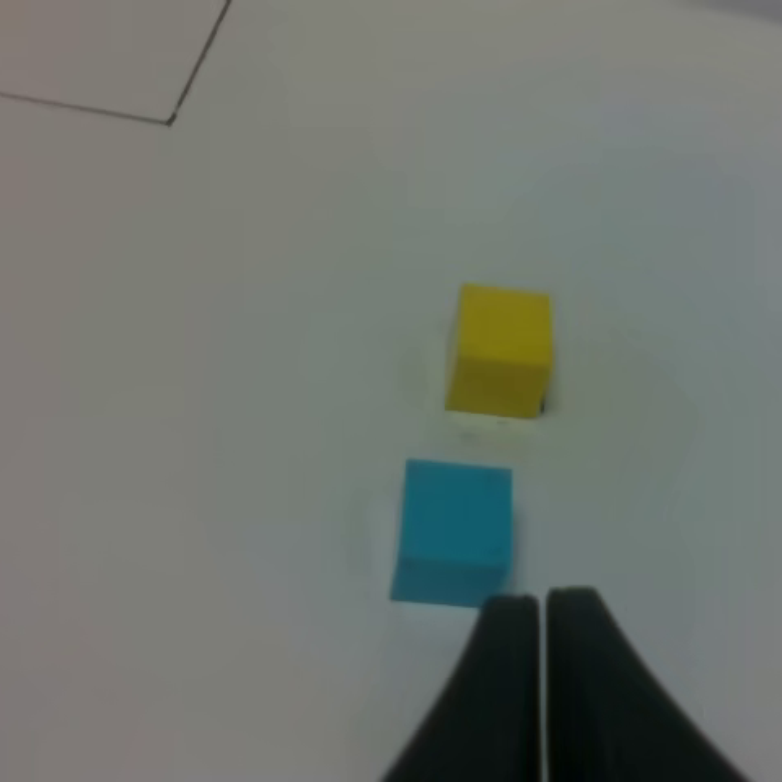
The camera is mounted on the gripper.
i wonder if the yellow cube at <500, 349> is wider than 30 mm -> Yes
How wide is the blue cube at <456, 528> where the fingers would close on it? Answer in millimetres. Answer in a sentence. -> The real width of the blue cube at <456, 528> is roughly 40 mm.
So how far is the yellow cube at <500, 349> from the blue cube at <456, 528>? Answer in millimetres. Answer in a sentence. -> The distance separating the yellow cube at <500, 349> and the blue cube at <456, 528> is roughly 85 mm.
camera to the blue cube at <456, 528> distance pls
Answer in millimetres. Answer in a sentence. -> The camera is separated from the blue cube at <456, 528> by 357 mm.
